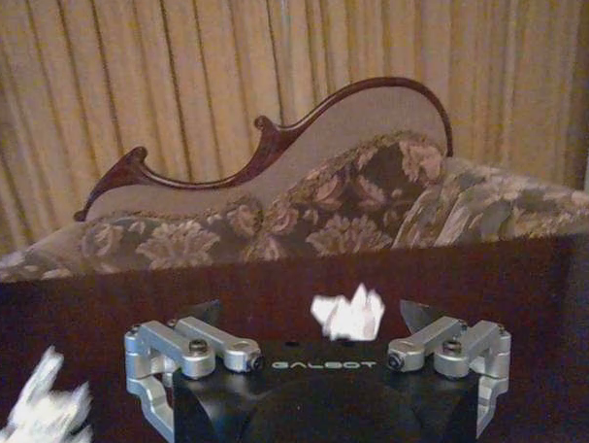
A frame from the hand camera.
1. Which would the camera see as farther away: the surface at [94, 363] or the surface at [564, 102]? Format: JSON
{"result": "surface at [564, 102]"}
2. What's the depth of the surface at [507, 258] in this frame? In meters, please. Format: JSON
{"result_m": 0.49}
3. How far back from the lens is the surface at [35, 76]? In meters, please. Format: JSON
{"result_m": 2.04}
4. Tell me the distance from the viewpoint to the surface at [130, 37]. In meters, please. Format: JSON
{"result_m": 1.99}
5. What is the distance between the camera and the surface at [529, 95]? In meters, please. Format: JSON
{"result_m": 2.12}
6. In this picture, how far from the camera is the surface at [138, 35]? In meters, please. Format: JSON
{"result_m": 1.98}
